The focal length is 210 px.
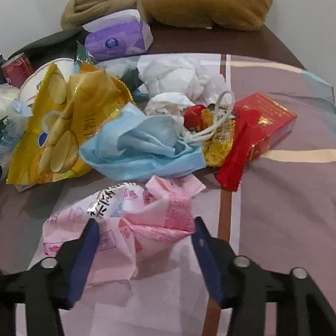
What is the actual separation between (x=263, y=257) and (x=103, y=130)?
0.470 ft

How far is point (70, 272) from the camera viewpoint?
67 millimetres

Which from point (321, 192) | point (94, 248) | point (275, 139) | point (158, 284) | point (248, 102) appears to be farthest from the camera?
point (248, 102)

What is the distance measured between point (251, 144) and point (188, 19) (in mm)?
508

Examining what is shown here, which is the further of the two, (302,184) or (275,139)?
(275,139)

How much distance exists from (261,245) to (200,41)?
1.457 ft

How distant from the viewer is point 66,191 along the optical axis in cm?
17.9

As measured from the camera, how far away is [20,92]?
20.9 centimetres

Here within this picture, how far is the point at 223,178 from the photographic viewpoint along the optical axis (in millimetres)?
159

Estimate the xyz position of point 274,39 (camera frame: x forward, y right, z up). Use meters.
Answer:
(0.427, 0.299, 0.344)

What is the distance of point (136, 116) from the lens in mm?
136

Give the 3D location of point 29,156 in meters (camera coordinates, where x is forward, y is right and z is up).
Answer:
(0.151, -0.120, 0.011)

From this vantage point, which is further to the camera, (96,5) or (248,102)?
(96,5)

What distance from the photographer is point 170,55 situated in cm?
33.6

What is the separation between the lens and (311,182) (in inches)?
6.16

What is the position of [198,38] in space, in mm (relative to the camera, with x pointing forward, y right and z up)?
(429, 82, 315)

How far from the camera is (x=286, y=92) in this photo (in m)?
0.243

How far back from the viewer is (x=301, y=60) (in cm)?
63.6

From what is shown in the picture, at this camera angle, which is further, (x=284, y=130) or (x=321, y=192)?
(x=284, y=130)

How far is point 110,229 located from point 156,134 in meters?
0.070

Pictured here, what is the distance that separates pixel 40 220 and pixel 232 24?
619mm

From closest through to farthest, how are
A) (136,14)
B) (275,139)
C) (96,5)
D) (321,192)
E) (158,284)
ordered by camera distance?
(158,284) < (321,192) < (275,139) < (136,14) < (96,5)

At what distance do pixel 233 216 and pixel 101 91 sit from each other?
0.477 feet
